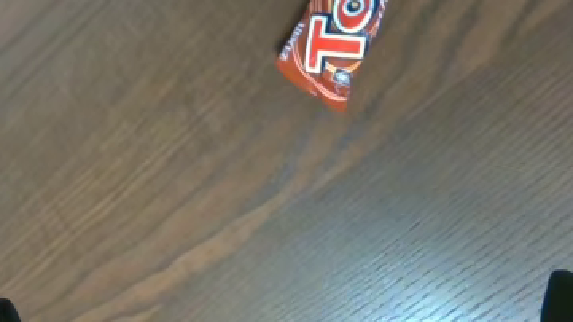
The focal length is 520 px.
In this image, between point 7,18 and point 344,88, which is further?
point 7,18

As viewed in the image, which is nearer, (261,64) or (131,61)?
(261,64)

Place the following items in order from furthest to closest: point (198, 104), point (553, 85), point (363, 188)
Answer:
1. point (198, 104)
2. point (363, 188)
3. point (553, 85)

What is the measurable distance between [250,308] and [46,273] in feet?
0.556

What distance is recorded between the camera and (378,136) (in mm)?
317

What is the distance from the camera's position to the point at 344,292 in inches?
13.18

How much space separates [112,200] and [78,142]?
50 millimetres

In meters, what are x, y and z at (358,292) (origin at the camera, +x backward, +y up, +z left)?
(-0.332, -0.083, -0.045)

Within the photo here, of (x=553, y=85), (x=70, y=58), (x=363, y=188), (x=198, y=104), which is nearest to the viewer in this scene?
(x=553, y=85)

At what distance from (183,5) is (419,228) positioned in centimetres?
20.9

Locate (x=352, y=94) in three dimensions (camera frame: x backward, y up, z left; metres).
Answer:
(-0.318, 0.041, -0.040)

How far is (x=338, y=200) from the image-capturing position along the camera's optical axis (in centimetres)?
32.8

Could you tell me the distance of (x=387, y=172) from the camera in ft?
1.043

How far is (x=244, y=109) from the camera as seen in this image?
33.8 centimetres

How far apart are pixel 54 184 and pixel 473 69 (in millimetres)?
305

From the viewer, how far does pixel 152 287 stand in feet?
1.227

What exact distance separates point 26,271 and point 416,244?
0.986ft

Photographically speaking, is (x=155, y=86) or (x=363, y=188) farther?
(x=155, y=86)

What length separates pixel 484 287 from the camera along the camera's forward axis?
0.311m

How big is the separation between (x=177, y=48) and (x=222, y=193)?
10.3 centimetres

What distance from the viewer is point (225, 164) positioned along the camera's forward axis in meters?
0.346

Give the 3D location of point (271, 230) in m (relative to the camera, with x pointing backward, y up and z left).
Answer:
(-0.343, -0.045, 0.010)

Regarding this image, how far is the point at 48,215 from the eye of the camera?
1.287ft
